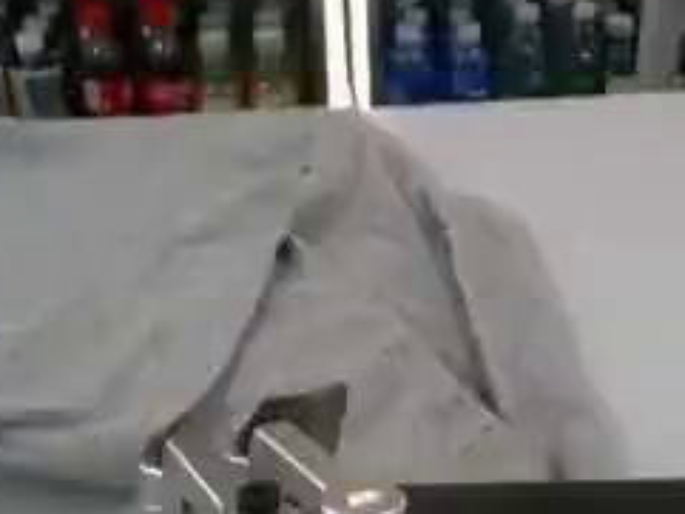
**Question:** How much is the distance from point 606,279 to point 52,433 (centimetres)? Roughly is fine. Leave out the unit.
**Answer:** 20

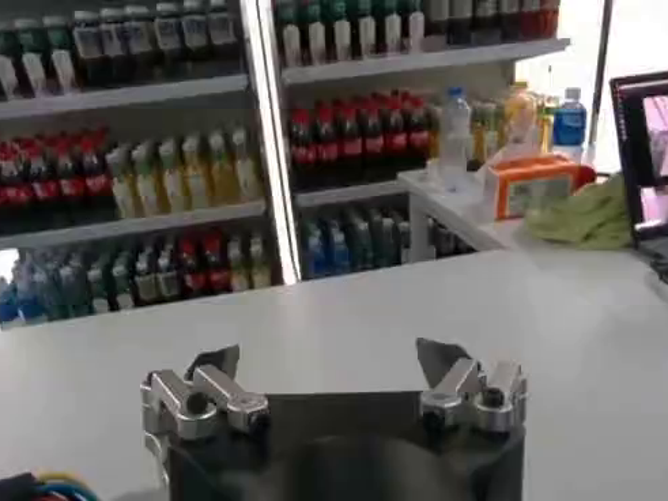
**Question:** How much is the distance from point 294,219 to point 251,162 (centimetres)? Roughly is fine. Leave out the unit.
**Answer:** 22

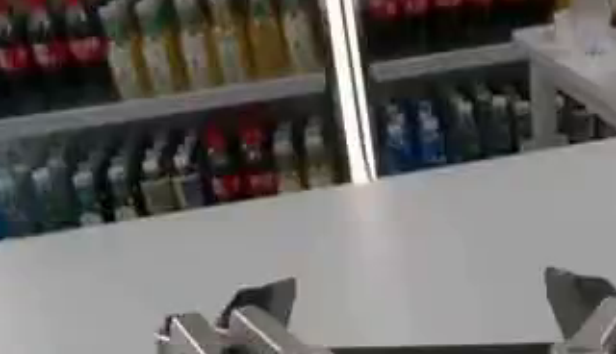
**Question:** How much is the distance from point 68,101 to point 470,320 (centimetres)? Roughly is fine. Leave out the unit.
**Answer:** 117

